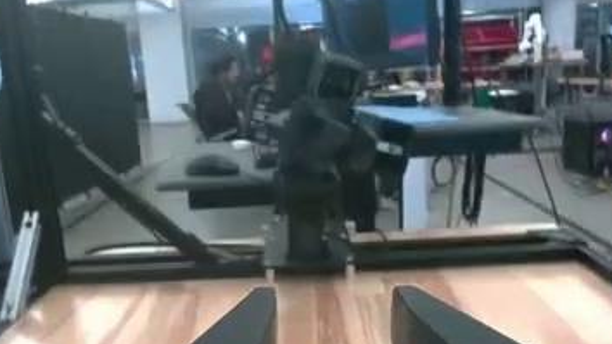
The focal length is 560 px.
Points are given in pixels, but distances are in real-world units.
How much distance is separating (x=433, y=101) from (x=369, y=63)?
17.01 inches

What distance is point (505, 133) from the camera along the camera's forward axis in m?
1.15

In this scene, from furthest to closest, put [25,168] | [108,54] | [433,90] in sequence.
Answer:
[108,54] → [433,90] → [25,168]

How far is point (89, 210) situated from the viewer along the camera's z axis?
3.29 m

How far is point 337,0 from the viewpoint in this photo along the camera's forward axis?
51.47 inches

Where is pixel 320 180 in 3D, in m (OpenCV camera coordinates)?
(0.018, 0.012, 0.735)

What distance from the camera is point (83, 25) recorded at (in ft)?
12.45

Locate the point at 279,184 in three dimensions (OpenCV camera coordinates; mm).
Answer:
(-37, 17, 753)

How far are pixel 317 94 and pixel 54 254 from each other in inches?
16.86

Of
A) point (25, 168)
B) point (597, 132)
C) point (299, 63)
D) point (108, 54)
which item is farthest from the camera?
point (597, 132)

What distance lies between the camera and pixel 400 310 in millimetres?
103

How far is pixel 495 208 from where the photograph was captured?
398.2 centimetres

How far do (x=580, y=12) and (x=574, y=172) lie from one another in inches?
53.81

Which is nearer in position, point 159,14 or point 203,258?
point 203,258

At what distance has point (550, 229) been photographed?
2.772ft

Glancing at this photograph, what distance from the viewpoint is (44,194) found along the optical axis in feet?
2.40

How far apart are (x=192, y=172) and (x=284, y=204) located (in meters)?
0.45

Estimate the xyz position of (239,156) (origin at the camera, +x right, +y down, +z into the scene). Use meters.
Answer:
(-0.154, -0.034, 1.285)

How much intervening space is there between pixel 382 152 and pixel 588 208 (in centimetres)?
390.8

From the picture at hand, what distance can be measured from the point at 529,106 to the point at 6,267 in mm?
5026

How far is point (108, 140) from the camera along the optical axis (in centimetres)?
388.6

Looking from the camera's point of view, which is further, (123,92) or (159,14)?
(159,14)

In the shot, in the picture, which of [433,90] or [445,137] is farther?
[433,90]
